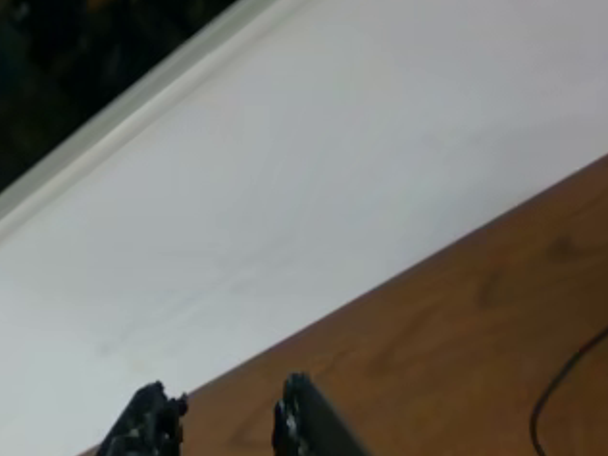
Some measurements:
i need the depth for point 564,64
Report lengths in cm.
65.0 cm

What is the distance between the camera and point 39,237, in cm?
64.5 cm

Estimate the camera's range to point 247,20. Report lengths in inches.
22.1 in

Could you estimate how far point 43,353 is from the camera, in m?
0.753 m

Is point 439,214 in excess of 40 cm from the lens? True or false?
True

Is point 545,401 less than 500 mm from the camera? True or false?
False

